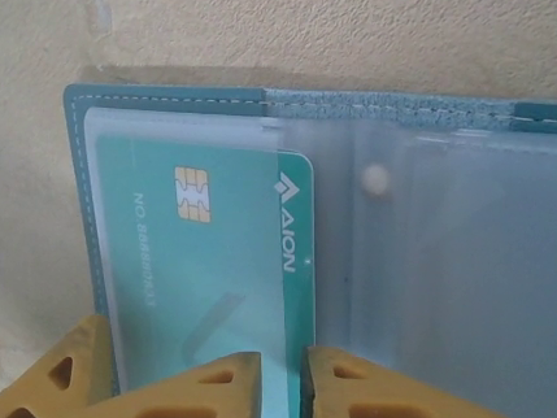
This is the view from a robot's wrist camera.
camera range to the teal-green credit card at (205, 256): 4.2 in
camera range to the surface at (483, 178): 3.0 in
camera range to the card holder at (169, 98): 4.2 in
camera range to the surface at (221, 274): 4.1 in
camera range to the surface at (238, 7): 3.8 in
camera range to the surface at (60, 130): 5.4 in
